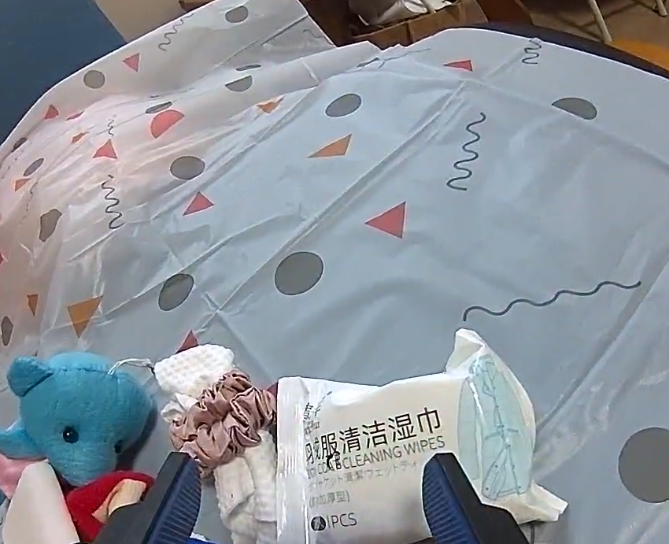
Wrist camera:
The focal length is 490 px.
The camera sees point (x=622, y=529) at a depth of 14.0 cm.
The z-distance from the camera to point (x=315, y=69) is 48.7 cm.
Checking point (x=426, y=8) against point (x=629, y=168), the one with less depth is point (x=629, y=168).
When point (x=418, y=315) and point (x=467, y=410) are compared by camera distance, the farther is point (x=418, y=315).
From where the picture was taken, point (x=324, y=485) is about 17.5 cm away.
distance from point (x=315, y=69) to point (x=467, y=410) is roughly 42.7 cm
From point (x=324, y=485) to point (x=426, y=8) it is 81.1 cm.
